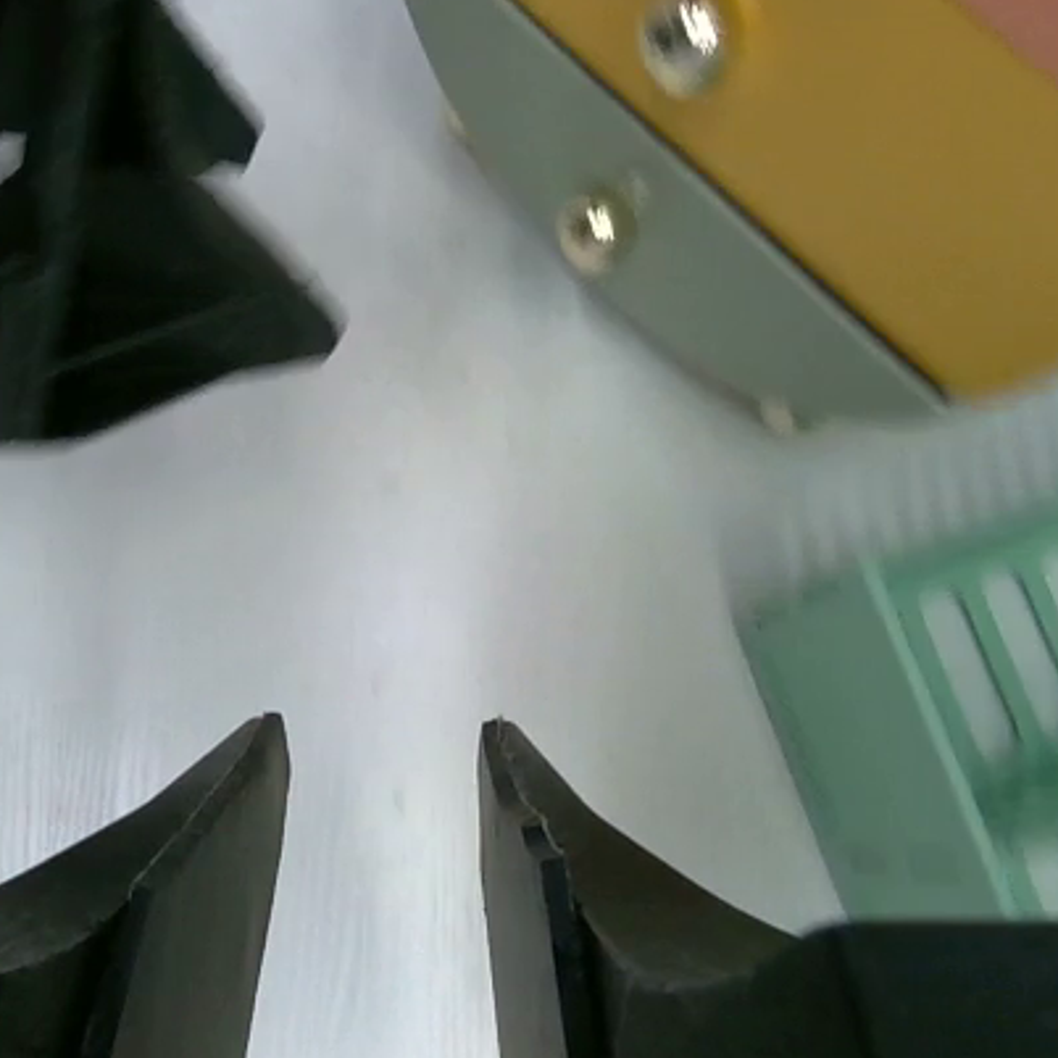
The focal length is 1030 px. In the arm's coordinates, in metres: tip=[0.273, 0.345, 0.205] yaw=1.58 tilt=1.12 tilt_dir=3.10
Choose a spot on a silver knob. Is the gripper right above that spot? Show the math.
Silver knob: at (682, 30)
Spot straight below the gripper: (351, 817)
Gap right in the picture ≈ 0.070 m
Gap up in the picture ≈ 0.170 m
Picture right, in the arm's axes = (cos(yaw), sin(yaw)) = (cos(1.58), sin(1.58)) = (-0.009, 1.000)
Picture up, in the arm's axes = (-sin(yaw), cos(yaw)) = (-1.000, -0.009)
Move = gap right × picture right + gap up × picture up = 0.070 × (-0.009, 1.000) + 0.170 × (-1.000, -0.009) = (-0.171, 0.068) m
Target = tip + move = (0.273, 0.345) + (-0.171, 0.068) = (0.102, 0.413) m
Distance to move = √((-0.171)² + 0.068²) = 0.184 m
Lined up (within 0.02 m)? 0.184 ≥ 0.02, so no
